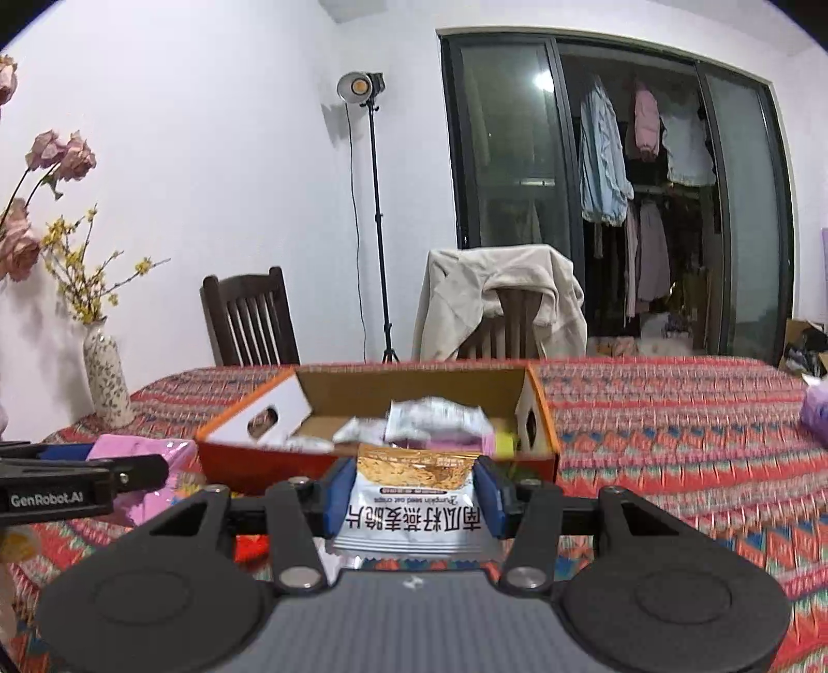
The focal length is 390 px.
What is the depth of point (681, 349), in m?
2.88
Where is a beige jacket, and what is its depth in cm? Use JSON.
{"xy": [461, 281], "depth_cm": 124.7}
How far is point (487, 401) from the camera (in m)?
0.50
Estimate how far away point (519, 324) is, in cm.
125.7
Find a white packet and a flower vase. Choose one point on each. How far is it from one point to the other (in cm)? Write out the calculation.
White packet: at (427, 419), depth ≈ 30.4 cm
Flower vase: at (104, 372), depth ≈ 49.5 cm
Gap in the image plane ≈ 53.7 cm
Depth gap = 49.5 - 30.4 = 19.1 cm
Distance = √(gap in the image plane² + depth gap²) = √(53.7² + 19.1²) = 57.0 cm
